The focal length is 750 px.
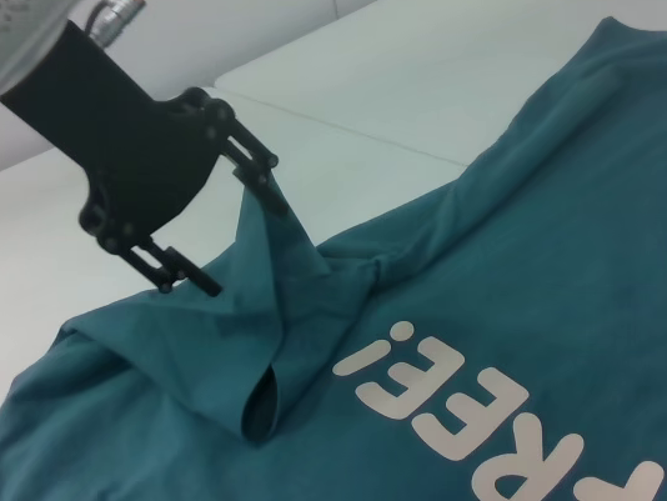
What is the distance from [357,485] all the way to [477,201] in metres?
0.25

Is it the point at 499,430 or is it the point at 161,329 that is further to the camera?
the point at 161,329

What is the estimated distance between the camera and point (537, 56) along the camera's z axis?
2.397 feet

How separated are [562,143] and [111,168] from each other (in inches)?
14.07

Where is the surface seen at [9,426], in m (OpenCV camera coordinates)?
(-0.181, 0.098, 0.428)

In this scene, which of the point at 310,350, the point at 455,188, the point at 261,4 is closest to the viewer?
the point at 310,350

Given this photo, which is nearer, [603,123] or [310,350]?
[310,350]

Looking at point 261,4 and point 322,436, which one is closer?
point 322,436

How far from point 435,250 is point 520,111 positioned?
20.4 centimetres

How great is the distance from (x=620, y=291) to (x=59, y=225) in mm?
466

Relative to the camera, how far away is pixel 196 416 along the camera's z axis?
0.40 m

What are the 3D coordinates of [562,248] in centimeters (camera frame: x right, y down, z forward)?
(13.8, -0.1, 45.6)

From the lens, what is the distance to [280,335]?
43.6 centimetres

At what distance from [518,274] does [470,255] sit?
0.04 meters

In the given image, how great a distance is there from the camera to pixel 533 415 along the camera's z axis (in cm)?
34.9

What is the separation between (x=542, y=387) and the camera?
36.2cm

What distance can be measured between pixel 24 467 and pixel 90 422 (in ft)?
0.13

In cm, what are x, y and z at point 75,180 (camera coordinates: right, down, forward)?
(-24.8, -6.7, 73.8)

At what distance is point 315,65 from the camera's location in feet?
2.83

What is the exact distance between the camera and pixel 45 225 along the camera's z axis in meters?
0.67

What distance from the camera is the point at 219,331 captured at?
1.482 feet

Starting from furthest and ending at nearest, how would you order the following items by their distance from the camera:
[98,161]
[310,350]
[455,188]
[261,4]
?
[261,4], [455,188], [310,350], [98,161]

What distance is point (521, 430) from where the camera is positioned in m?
0.34
